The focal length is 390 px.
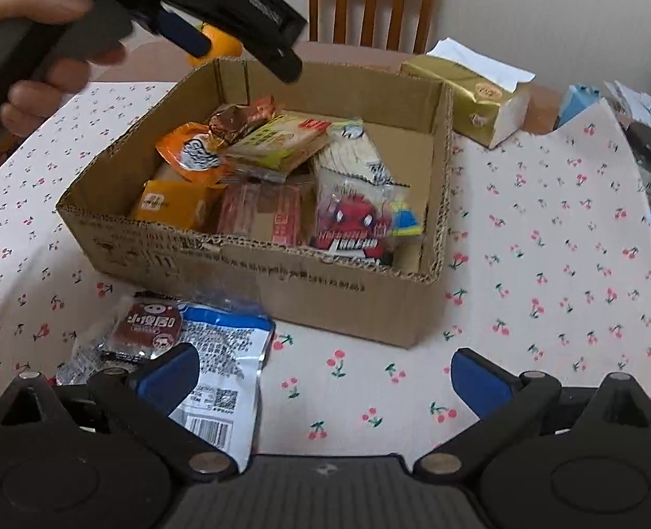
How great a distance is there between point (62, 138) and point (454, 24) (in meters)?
1.11

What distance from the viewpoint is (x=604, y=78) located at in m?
0.94

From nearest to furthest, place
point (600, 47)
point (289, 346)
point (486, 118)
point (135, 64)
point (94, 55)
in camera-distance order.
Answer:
point (94, 55), point (289, 346), point (486, 118), point (135, 64), point (600, 47)

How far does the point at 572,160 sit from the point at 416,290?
12.95 inches

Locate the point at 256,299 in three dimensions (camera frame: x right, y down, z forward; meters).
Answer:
(-0.043, 0.022, 0.242)

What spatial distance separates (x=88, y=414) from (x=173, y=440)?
32 mm

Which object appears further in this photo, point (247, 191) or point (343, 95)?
point (343, 95)

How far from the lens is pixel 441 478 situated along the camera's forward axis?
5.4cm

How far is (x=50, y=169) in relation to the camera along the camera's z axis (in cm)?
37.5

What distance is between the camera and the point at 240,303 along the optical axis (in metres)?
0.25

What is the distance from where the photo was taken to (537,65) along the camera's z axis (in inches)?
39.71

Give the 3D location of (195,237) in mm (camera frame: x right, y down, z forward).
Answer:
(-72, -15, 207)

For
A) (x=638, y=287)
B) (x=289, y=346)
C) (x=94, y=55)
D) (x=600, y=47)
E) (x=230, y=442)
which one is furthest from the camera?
(x=600, y=47)

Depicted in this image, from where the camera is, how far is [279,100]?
1.312 feet

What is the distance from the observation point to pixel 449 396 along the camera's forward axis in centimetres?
23.1

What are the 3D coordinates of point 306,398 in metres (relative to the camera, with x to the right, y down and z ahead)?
(-0.012, 0.083, 0.232)

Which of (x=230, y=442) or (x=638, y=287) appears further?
(x=638, y=287)

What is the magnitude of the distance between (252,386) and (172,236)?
10.3 centimetres

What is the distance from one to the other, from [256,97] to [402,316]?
1.000ft

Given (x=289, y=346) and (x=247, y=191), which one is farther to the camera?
(x=247, y=191)

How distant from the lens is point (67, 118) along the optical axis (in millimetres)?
445

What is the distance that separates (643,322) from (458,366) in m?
0.27

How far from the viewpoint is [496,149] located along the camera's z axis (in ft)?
1.29
